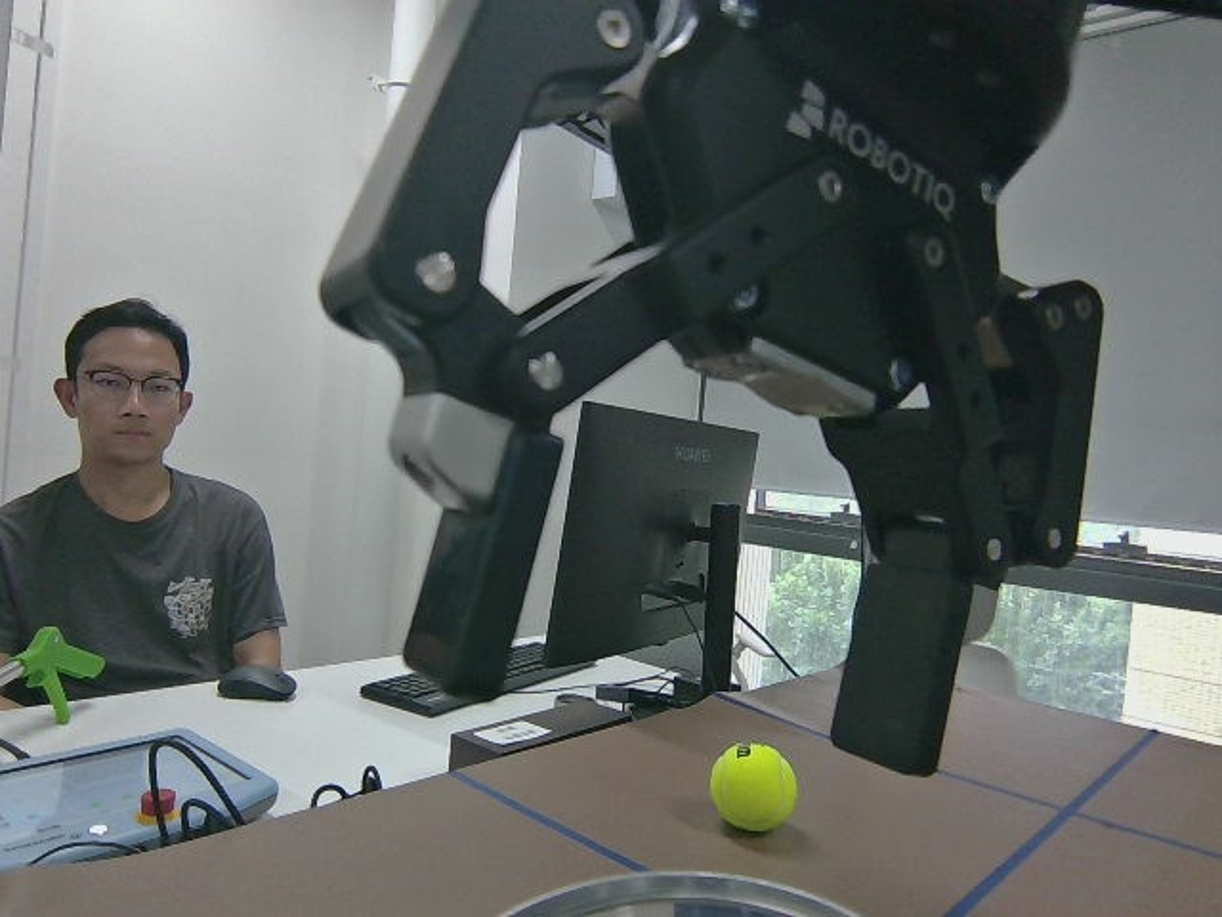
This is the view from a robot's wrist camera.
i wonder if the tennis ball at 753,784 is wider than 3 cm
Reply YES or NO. YES
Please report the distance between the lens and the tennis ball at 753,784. 0.689 m
